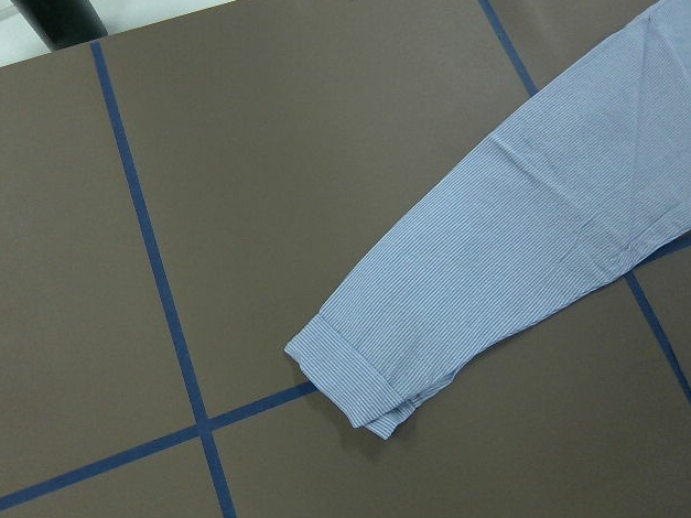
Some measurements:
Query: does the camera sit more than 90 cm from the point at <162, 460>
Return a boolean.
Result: False
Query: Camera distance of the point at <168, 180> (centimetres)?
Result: About 48.5 cm
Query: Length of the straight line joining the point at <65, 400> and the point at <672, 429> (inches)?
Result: About 20.3 in
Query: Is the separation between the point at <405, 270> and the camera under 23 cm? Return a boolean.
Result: False
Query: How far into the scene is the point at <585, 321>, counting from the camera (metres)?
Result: About 0.458 m
